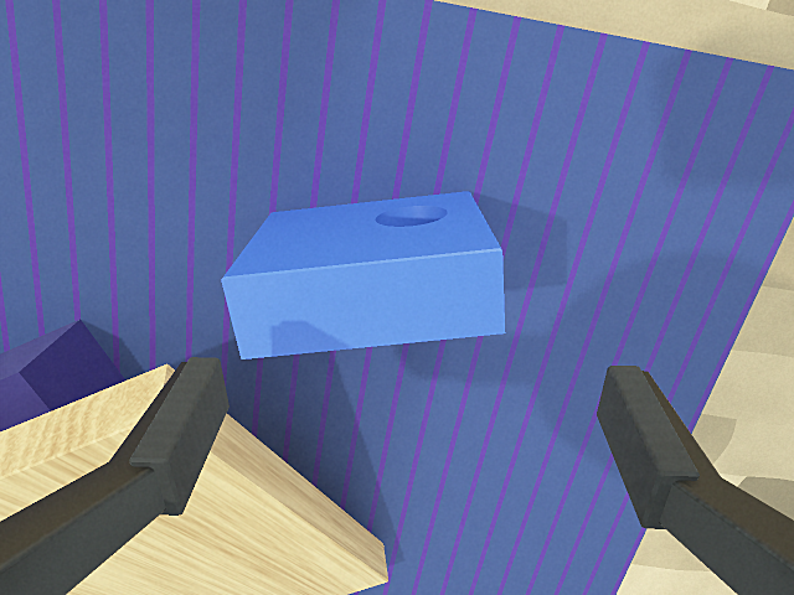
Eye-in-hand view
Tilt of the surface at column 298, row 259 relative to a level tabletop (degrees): 90°
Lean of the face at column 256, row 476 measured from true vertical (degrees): 1°
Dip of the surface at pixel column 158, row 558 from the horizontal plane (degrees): 22°
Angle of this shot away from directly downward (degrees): 24°
